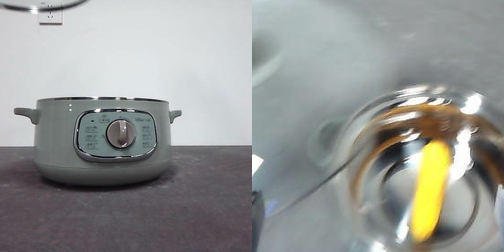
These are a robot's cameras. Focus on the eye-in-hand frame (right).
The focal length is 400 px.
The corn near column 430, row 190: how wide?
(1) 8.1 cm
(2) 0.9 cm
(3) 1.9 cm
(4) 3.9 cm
4
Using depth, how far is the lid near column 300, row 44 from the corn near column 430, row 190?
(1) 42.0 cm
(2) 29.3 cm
1
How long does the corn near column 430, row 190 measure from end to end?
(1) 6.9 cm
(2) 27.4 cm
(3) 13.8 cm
3
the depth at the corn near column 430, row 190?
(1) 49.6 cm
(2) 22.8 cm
1
